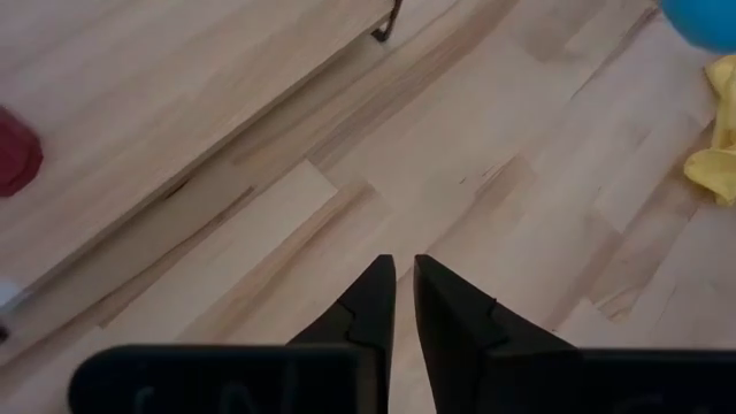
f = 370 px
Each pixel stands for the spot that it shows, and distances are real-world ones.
- How far are pixel (468, 163) and pixel (328, 59) from each other? Round it.
- 0.16 m
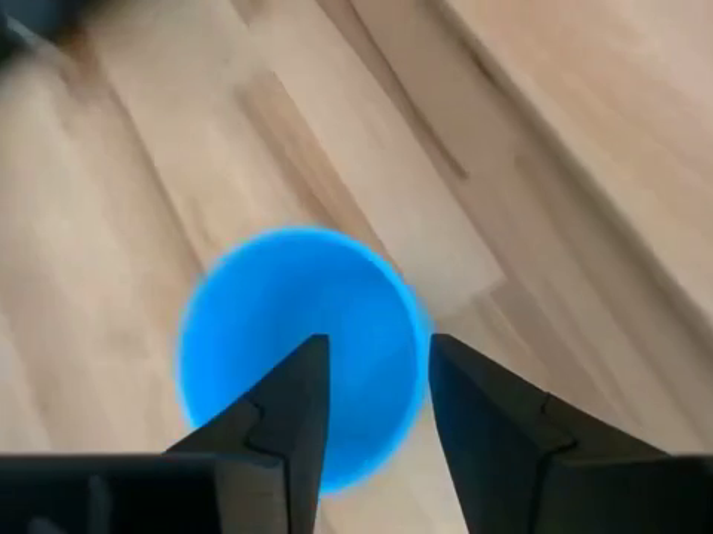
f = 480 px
- How far are pixel (177, 189) and pixel (349, 220) from each other? Round it.
- 0.11 m
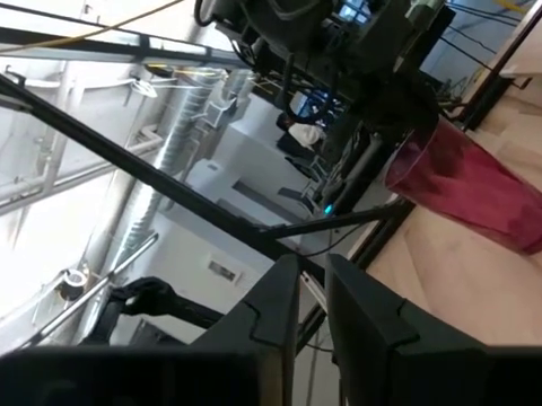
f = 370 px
- How far are pixel (160, 81) and pixel (98, 170) from each other? Round it.
- 1.09 m
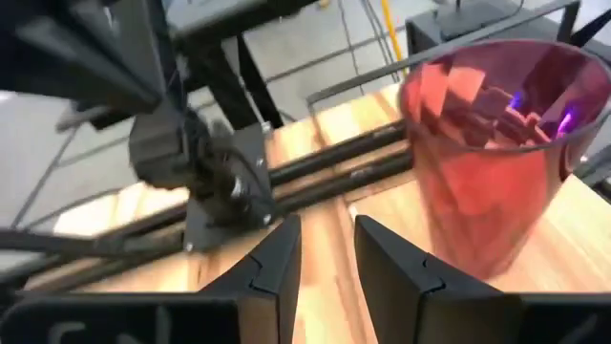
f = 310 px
- How far are pixel (149, 164) and pixel (459, 150) from each other? Round it.
- 0.27 m
